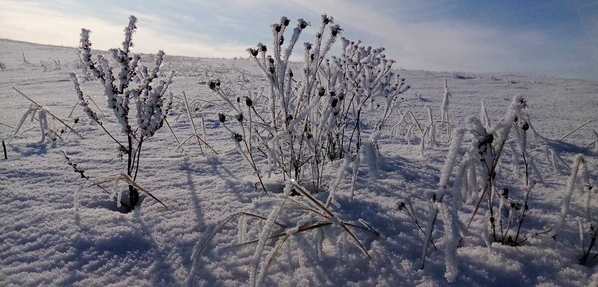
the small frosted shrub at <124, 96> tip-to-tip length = 16.8 in.
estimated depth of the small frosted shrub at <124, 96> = 33.0 in.
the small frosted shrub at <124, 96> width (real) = 8.0 in.
